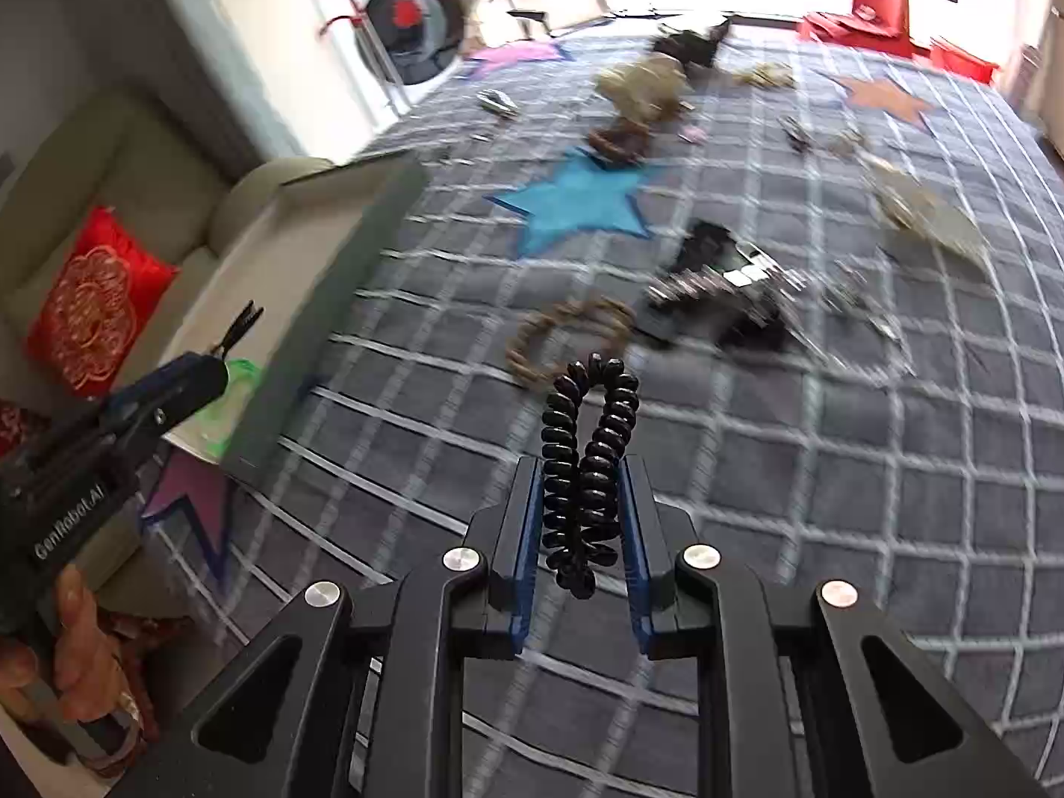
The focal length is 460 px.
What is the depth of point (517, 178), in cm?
33.8
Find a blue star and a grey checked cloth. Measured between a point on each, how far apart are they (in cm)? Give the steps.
Blue star: pixel (582, 195), depth ≈ 30.5 cm
Grey checked cloth: pixel (873, 485), depth ≈ 15.9 cm
Gap across the image ≈ 20.5 cm
Depth gap = 30.5 - 15.9 = 14.6 cm
Total distance = √(gap across the image² + depth gap²) = √(20.5² + 14.6²) = 25.2 cm
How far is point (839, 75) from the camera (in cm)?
36.0
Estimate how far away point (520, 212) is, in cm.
30.9
